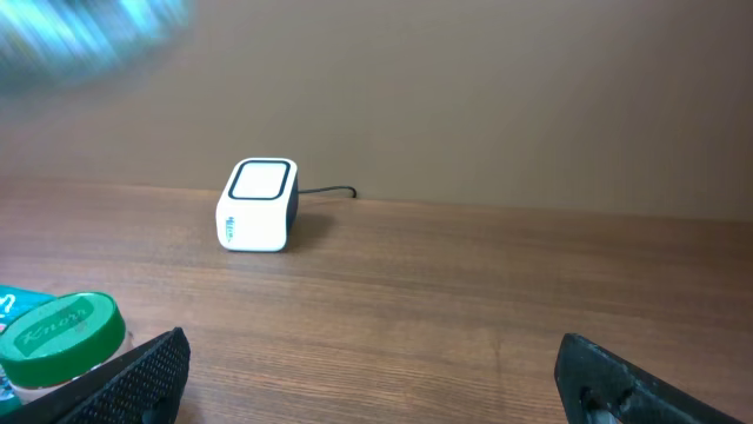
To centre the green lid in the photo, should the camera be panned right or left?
Left
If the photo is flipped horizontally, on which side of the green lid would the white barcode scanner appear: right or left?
Left
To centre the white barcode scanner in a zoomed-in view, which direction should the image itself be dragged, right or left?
Right
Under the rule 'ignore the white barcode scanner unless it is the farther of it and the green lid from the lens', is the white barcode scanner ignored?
No
